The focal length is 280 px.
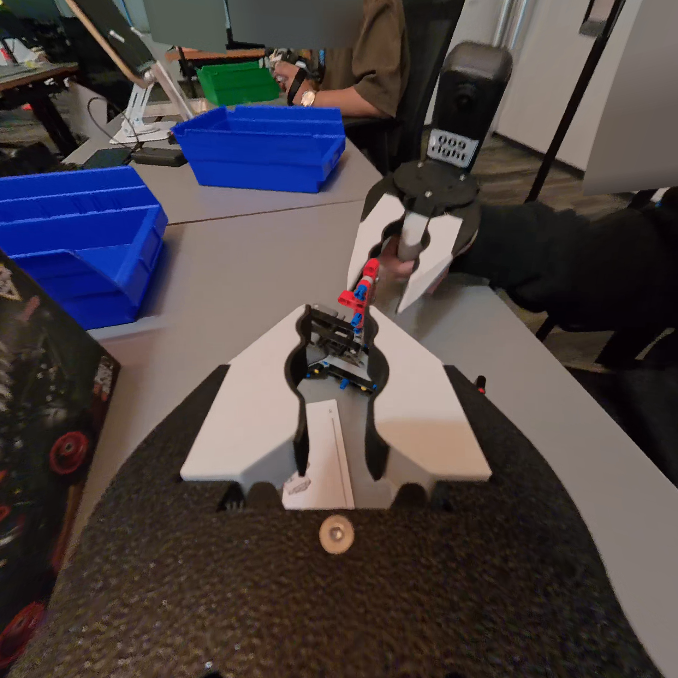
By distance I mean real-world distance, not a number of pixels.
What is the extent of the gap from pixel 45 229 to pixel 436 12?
3.852ft

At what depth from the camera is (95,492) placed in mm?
213

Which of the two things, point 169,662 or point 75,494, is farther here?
point 75,494

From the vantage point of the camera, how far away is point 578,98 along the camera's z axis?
2.136 ft

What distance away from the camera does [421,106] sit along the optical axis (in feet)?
3.042

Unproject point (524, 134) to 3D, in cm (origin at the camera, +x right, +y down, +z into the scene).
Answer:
(180.4, -198.9, 276.0)

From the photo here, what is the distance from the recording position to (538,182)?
2.590ft

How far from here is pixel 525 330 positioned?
0.306 m

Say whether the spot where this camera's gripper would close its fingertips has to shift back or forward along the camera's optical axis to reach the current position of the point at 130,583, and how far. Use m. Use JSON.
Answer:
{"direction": "back", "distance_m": 0.108}

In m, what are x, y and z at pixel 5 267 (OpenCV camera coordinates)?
(-0.222, -0.048, 0.190)

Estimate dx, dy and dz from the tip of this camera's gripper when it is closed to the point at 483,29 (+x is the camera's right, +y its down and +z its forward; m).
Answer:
(1.417, -3.029, 2.641)

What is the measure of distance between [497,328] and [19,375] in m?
0.399

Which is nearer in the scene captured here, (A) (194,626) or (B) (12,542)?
(A) (194,626)

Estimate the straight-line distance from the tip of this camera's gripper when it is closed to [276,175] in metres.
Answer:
0.517

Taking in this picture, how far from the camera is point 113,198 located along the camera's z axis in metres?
0.396

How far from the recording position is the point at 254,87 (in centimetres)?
115.1

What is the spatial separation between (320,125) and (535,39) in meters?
3.309

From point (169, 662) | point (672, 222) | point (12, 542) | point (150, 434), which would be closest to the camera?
point (169, 662)

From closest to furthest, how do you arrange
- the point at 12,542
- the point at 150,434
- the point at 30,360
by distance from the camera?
the point at 150,434 < the point at 12,542 < the point at 30,360

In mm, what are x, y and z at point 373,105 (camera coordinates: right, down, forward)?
(95, -647, 787)

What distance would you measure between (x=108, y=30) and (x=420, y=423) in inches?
44.33

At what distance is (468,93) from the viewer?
0.646 ft

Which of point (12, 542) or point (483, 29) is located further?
point (483, 29)

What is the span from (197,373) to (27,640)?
18.5 cm

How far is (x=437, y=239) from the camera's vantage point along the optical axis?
0.228m

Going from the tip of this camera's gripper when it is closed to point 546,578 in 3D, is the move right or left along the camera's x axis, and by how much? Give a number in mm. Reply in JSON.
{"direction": "right", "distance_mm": 34}

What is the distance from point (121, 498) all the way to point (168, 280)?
38.9 cm
